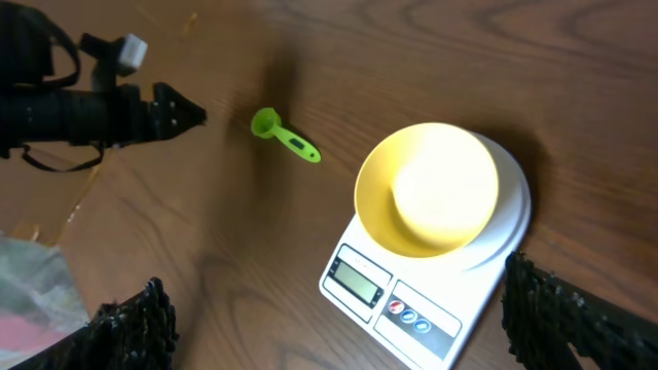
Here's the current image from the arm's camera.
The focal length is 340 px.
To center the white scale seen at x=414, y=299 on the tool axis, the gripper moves 81 mm to the right and 154 mm down.
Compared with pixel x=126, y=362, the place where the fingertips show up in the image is higher.
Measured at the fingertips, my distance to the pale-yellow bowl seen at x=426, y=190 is 242 mm.
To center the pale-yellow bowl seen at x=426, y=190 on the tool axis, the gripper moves 93 mm to the right and 66 mm down.
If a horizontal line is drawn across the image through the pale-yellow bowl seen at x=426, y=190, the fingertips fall below it.
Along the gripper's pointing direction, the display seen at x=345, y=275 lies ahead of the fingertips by 210 mm.
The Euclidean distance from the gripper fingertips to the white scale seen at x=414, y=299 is 239 mm.
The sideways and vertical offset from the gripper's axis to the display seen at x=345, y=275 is 20 mm to the right and 165 mm down.
